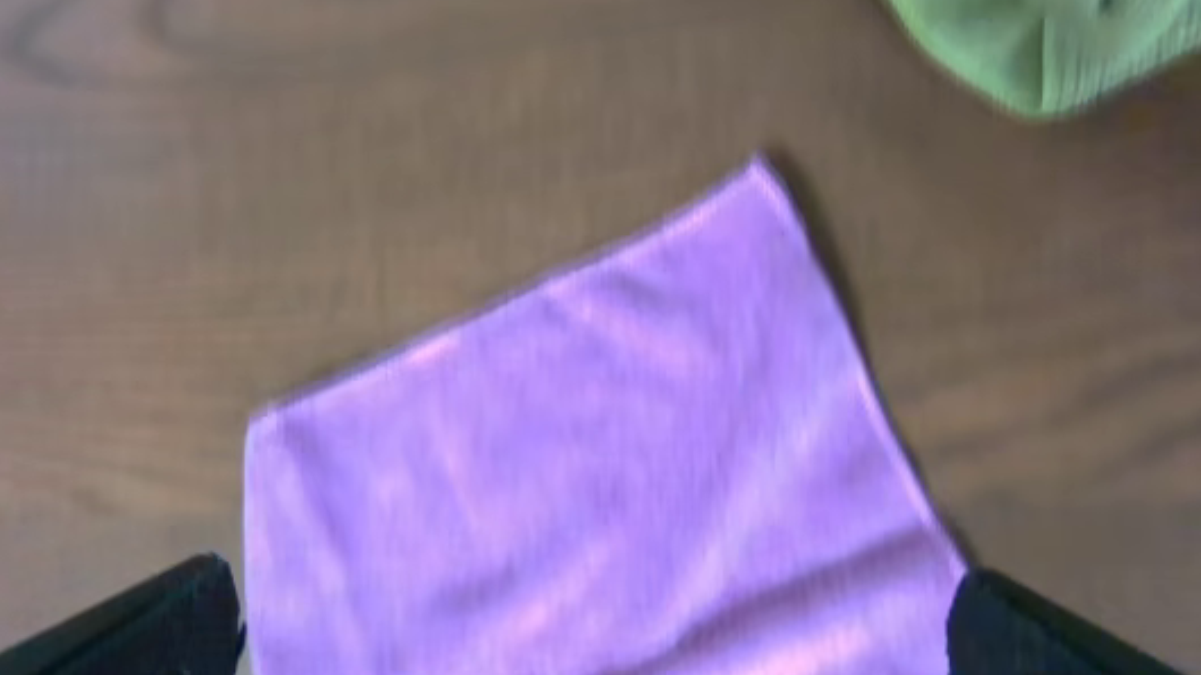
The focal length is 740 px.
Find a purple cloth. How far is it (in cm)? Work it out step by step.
Location: (601, 556)
Endpoints: (248, 478), (903, 458)
Apparent size = sqrt((903 - 248)**2 + (478 - 458)**2) = 655 px
True size ~ 27.8 cm
Depth = focal length * true size / apparent size = 740 * 27.8 / 655 = 31.4 cm
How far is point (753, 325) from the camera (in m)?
0.28
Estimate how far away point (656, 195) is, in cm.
29.1
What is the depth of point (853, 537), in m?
0.27
